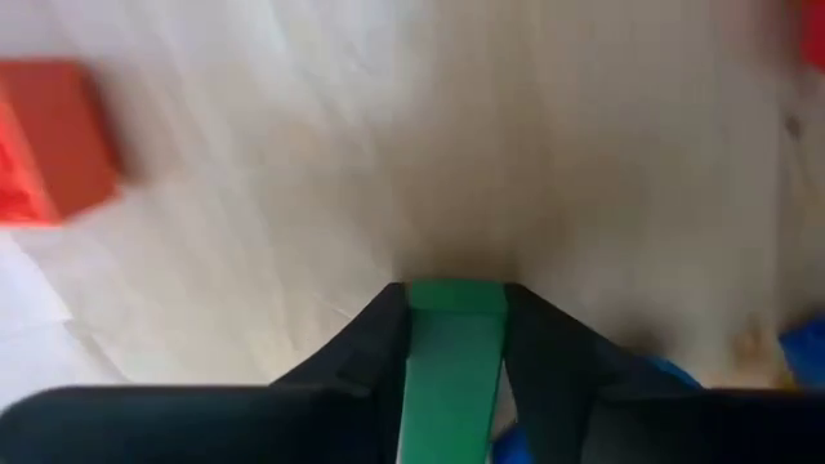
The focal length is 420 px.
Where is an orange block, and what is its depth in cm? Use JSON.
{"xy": [52, 143], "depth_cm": 8.1}
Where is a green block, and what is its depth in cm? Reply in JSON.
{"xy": [451, 355], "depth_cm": 9.9}
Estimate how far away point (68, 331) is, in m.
0.127
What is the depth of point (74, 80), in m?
0.089
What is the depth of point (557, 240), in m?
0.101
